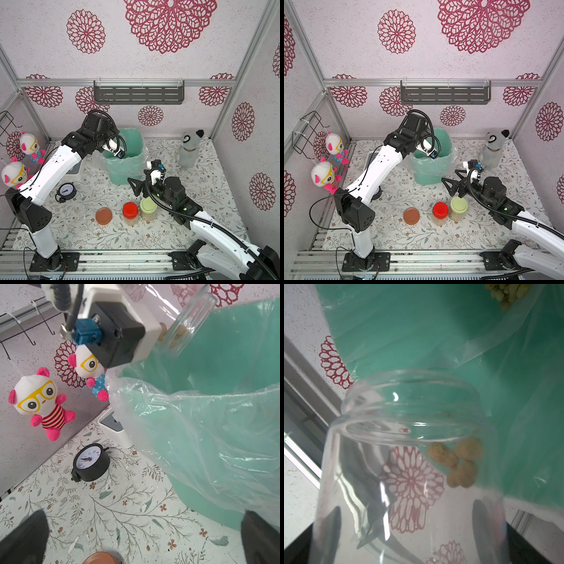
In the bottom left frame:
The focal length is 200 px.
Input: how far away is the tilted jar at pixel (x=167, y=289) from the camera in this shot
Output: 7 inches
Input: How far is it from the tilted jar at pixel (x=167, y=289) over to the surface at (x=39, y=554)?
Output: 8 inches
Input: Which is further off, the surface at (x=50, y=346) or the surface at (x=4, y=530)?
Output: the surface at (x=50, y=346)
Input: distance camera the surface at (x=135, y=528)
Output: 15 inches
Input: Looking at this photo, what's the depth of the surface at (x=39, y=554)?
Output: 4 inches
